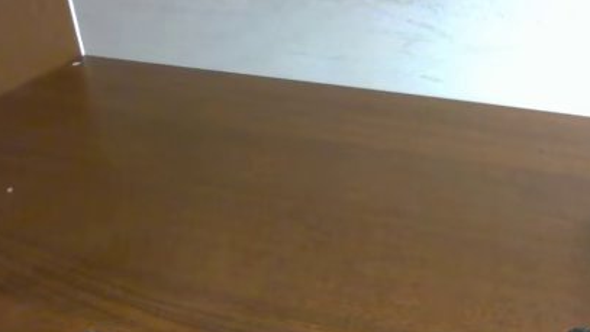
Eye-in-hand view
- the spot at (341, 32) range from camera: 61 centimeters
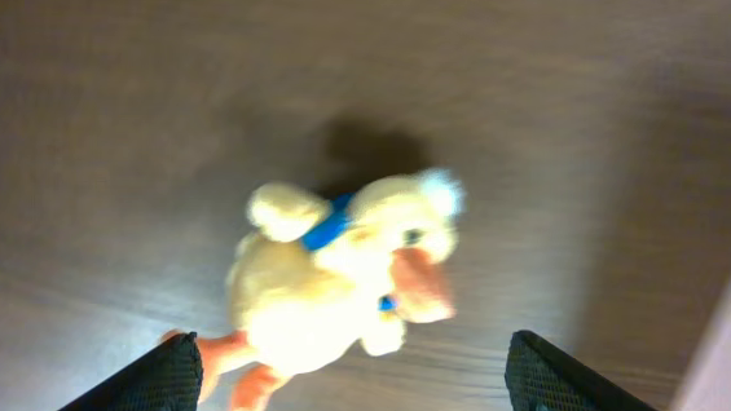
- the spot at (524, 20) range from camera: 20 centimeters
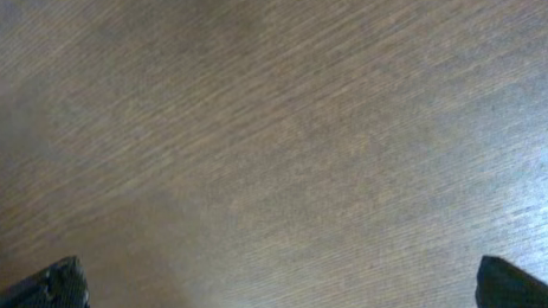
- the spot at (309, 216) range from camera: 23 centimeters
